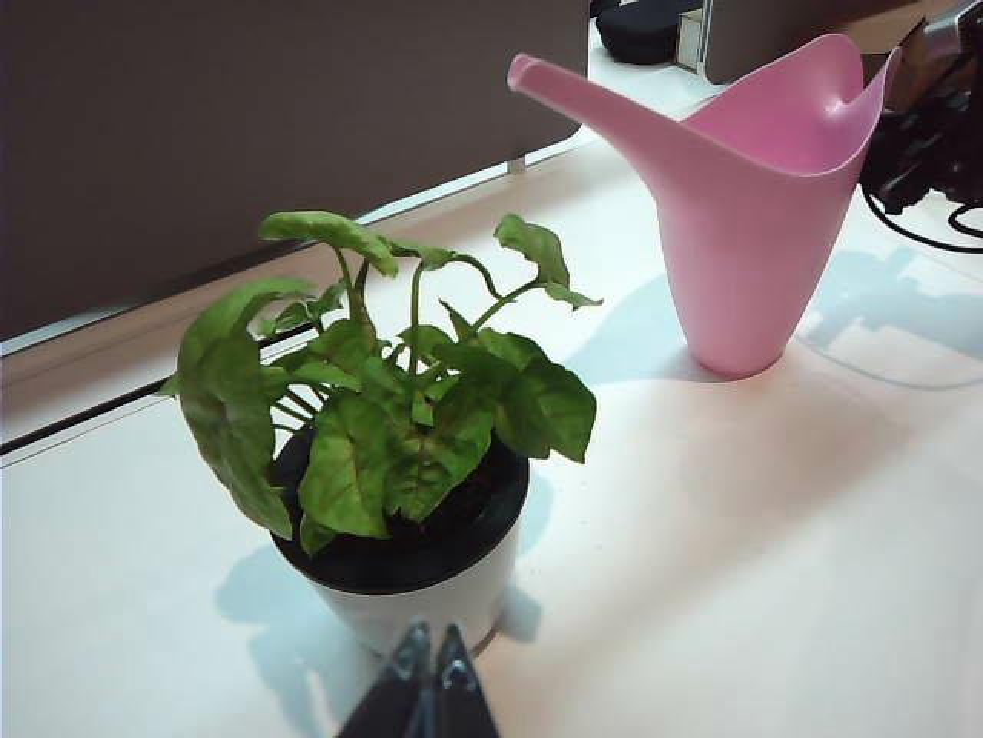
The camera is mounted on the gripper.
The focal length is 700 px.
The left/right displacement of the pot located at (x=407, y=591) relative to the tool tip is 3 cm to the left.
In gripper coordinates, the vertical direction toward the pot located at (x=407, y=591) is down.
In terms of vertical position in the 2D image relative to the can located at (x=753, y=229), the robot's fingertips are further down.
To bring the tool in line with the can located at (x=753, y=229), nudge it right.
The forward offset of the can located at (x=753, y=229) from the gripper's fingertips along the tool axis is 35 cm.
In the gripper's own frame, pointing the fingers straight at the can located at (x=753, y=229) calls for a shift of 16 cm to the right and 5 cm down.
